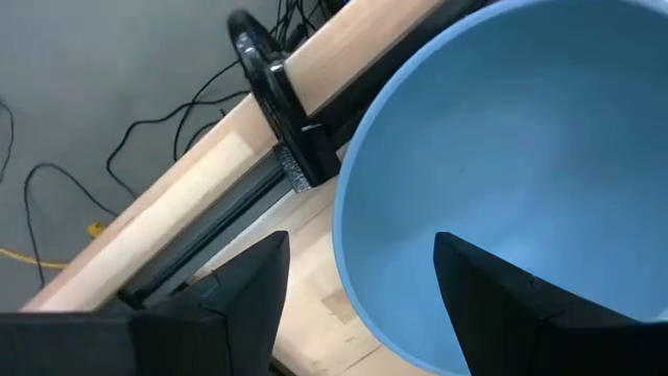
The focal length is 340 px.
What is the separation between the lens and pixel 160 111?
99.7 centimetres

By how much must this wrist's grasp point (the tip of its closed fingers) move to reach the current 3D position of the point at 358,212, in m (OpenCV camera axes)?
(-0.001, -0.011, 0.023)

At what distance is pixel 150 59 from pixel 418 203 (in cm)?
104.2

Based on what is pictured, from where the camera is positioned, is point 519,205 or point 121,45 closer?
point 519,205

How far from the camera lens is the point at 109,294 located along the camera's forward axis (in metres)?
0.180

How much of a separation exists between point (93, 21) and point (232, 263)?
1160 millimetres

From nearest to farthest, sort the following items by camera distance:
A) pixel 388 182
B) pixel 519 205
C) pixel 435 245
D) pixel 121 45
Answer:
pixel 435 245, pixel 388 182, pixel 519 205, pixel 121 45

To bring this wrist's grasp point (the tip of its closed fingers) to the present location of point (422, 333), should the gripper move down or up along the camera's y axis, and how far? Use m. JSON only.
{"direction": "down", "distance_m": 0.041}

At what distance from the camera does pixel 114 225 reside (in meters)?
0.186

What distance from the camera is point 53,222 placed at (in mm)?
1081

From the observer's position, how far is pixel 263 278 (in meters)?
0.077

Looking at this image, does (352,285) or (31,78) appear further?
(31,78)

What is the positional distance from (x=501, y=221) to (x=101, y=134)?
45.58 inches

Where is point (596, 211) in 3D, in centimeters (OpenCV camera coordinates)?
(12.7, 1.0, 16.2)

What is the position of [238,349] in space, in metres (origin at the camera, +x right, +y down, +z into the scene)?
(-0.019, 0.030, 0.064)

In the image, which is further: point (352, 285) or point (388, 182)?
point (388, 182)

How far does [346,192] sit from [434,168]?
0.236ft

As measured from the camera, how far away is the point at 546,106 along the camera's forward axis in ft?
0.499

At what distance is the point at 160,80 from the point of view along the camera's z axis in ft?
3.192

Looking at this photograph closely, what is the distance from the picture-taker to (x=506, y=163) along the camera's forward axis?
175mm

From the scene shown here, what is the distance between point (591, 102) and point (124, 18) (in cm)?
112.9

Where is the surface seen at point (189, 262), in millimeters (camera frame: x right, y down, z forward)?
(-80, 39, 183)

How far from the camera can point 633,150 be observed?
0.474ft

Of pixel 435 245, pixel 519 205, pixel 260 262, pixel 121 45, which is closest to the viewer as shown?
pixel 260 262

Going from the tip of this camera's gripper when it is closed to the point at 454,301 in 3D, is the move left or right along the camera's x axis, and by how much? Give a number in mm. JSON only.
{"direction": "right", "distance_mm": 22}

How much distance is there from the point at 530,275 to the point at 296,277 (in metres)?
0.145

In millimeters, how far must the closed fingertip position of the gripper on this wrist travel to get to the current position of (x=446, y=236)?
25
